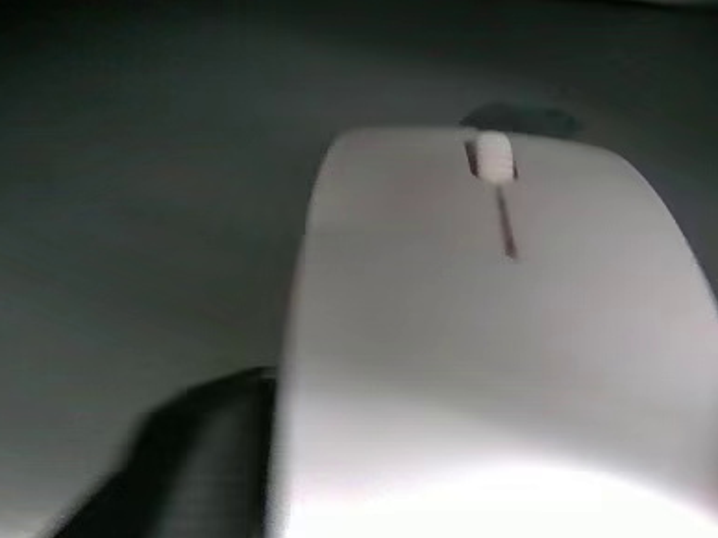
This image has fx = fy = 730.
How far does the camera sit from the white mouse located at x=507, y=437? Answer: Estimated at 78 mm.
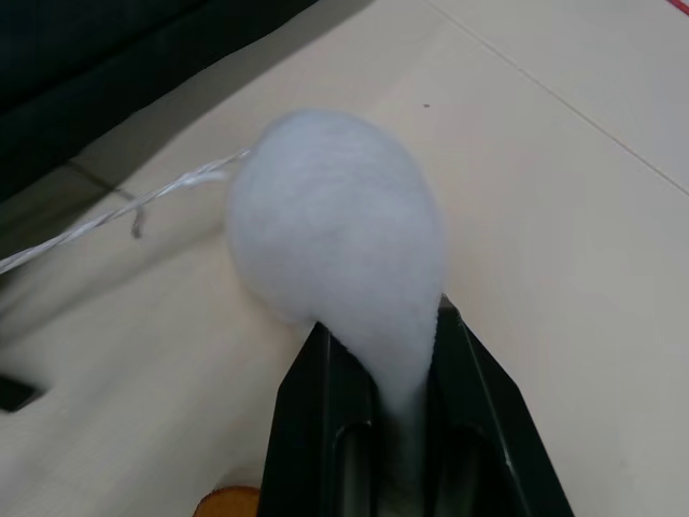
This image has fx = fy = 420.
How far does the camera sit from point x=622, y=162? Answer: Estimated at 189 mm.
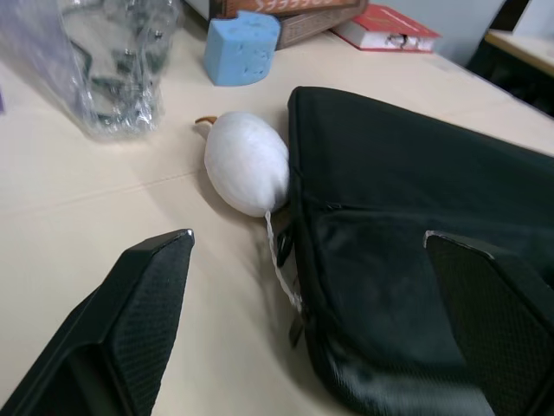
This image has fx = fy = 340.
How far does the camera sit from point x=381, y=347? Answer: Estimated at 144 mm.
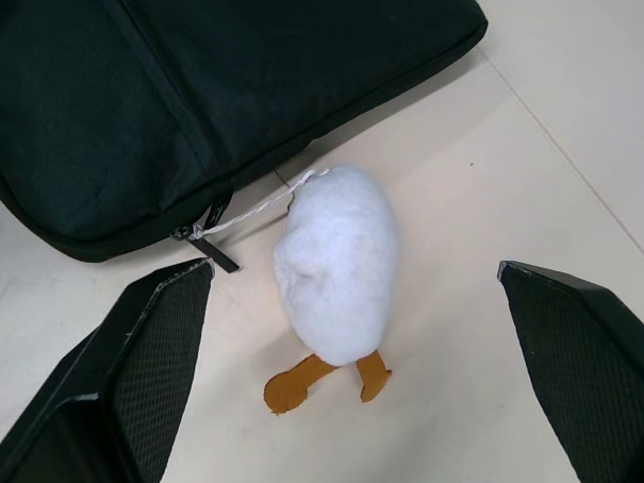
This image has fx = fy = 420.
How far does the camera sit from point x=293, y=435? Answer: Estimated at 191 mm.
